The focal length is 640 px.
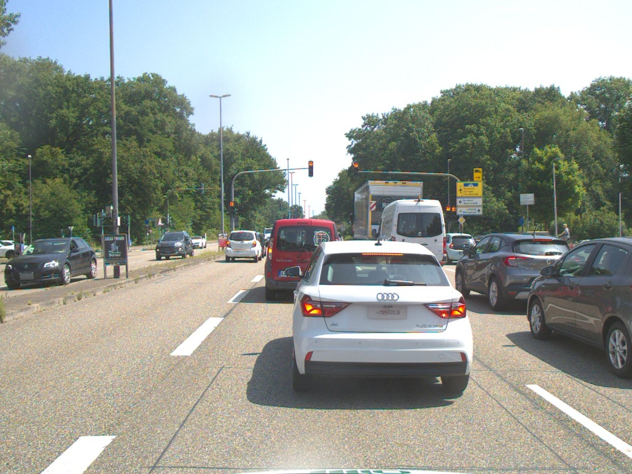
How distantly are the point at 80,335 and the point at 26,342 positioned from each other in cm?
75

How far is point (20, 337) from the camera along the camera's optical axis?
905 centimetres

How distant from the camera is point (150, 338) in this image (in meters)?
9.21

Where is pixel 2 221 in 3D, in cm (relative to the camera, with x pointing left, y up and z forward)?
(3682, 173, 7555)

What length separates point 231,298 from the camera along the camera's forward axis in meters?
14.4

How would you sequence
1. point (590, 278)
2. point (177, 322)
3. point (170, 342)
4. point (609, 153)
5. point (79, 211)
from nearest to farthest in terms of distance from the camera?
point (590, 278) < point (170, 342) < point (177, 322) < point (609, 153) < point (79, 211)

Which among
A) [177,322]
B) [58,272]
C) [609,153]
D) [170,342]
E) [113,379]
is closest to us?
[113,379]

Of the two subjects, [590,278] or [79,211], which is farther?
[79,211]

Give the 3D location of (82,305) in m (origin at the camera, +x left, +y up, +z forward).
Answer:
(4.69, -1.31, 12.90)

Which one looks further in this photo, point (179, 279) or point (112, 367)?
point (179, 279)

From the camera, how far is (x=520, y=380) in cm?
667

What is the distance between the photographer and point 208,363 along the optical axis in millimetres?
7410

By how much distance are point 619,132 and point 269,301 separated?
19.4 m

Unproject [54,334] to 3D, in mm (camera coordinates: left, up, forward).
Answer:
(3802, -1353, 9355)

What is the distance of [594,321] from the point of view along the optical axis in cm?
759

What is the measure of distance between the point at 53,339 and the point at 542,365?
257 inches

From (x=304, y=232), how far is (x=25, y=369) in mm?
7772

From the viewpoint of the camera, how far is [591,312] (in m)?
7.80

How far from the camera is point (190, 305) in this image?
13027 millimetres

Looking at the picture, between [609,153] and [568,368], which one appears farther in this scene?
[609,153]

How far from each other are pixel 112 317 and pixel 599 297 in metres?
7.84

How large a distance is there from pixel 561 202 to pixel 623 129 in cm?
2261

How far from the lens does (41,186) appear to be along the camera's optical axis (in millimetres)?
74081
